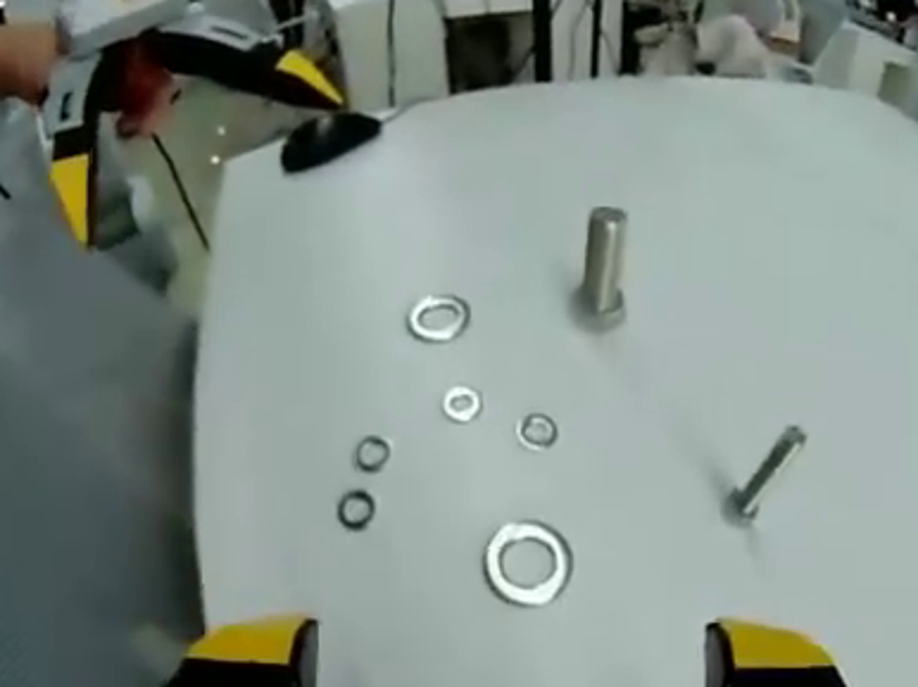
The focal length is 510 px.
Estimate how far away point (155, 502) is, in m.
0.221
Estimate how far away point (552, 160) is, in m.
0.399
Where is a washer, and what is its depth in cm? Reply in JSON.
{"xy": [514, 533], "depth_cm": 20.3}
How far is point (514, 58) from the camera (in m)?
1.729
